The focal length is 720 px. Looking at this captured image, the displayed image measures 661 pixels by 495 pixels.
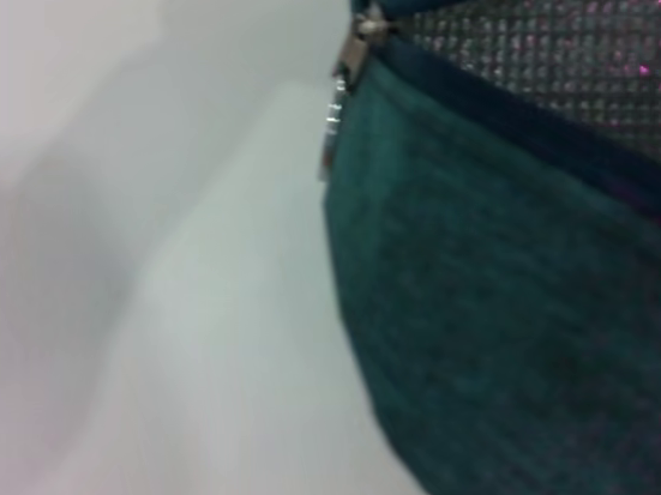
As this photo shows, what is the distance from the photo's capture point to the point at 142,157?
0.30 meters

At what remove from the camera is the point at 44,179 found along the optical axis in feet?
1.01

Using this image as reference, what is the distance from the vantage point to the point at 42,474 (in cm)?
25.8

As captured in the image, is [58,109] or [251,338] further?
[58,109]

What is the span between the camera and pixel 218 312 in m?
0.27

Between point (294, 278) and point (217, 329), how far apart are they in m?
0.03

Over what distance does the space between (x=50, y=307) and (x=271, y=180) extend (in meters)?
0.10

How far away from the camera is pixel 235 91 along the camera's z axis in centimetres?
30.3

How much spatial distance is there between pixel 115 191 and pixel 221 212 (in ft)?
0.16

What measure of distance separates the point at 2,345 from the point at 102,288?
0.139ft

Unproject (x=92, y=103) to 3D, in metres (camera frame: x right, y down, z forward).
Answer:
(-0.102, -0.062, 0.320)

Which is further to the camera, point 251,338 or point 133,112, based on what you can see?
point 133,112

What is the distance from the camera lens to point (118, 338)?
270 mm

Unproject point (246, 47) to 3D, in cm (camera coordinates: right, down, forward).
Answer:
(-3.5, -8.4, 31.1)

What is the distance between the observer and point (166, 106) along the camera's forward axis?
0.31 metres

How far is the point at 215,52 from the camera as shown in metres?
0.32
